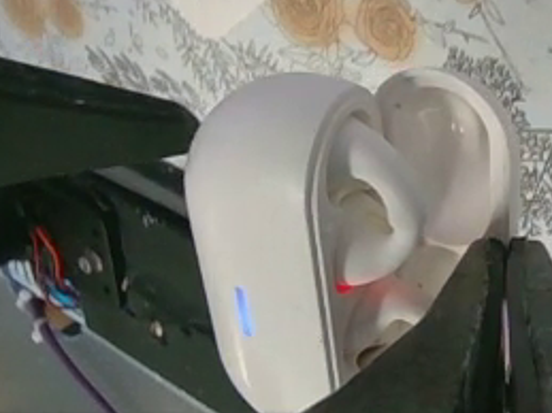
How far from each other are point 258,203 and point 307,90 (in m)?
0.017

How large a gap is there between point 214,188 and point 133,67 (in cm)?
35.1

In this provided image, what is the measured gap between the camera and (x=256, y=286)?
140 mm

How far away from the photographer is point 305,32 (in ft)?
1.224

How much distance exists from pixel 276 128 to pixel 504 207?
0.036 m

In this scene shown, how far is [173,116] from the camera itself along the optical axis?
0.632 feet

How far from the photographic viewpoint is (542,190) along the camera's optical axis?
0.318 meters

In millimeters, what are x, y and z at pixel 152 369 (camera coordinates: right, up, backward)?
(-69, -97, -597)

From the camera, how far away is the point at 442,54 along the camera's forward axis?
0.326m

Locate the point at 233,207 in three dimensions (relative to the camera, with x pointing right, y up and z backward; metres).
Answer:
(-0.005, 0.000, -0.135)

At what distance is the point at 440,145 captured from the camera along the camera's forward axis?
0.439 feet

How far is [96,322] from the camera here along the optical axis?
2.051ft

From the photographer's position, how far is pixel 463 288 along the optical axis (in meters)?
0.116

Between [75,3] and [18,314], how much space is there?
0.996 ft

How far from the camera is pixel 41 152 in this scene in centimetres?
20.1

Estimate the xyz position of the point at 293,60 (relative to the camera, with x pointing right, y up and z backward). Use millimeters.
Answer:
(8, 60, -387)
